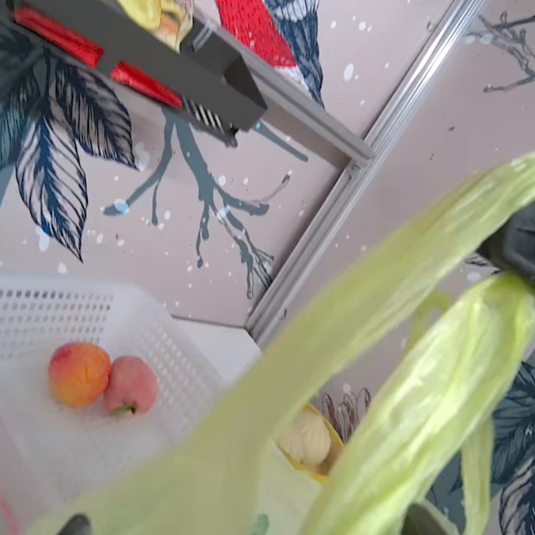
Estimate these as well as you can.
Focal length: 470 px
Prompt: Width of the peach located at x=81, y=364 please. A rough figure will do.
Response: Looks like 64 mm.

